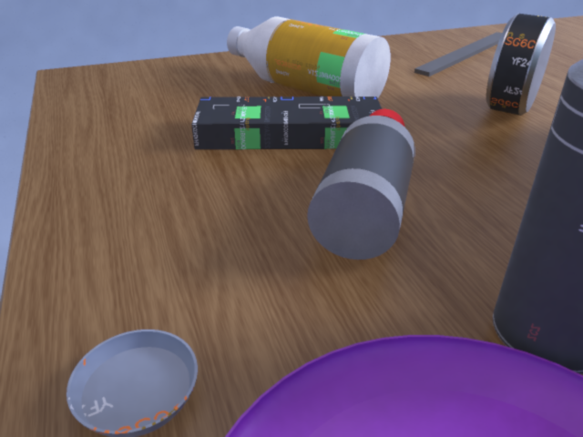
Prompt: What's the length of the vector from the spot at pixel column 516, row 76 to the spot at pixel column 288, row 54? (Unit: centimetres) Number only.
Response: 20.4

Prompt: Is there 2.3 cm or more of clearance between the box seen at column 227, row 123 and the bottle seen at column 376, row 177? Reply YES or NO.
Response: NO

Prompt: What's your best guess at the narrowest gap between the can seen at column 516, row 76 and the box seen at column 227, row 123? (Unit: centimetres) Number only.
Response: 9.7

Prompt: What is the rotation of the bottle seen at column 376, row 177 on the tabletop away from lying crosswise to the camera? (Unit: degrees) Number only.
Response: 74

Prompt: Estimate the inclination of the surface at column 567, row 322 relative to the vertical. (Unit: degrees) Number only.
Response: 0

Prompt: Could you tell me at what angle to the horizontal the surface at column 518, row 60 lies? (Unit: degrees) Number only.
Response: 68

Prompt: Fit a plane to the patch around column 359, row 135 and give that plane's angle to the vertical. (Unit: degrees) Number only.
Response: 70

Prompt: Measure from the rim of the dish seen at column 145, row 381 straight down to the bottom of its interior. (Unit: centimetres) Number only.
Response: 0.7

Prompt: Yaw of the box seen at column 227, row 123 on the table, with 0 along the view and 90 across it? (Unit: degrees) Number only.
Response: 89

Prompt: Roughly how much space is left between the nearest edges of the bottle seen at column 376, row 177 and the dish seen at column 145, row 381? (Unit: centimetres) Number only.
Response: 10.0

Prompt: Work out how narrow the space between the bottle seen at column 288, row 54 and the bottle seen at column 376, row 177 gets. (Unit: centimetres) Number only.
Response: 7.7

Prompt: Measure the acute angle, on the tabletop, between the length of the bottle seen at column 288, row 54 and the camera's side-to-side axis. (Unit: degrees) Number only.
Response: 38

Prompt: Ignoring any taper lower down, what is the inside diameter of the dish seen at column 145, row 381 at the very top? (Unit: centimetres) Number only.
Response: 5.2

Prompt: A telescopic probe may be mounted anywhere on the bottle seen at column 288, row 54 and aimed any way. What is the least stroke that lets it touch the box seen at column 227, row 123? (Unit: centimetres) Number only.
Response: 1.0

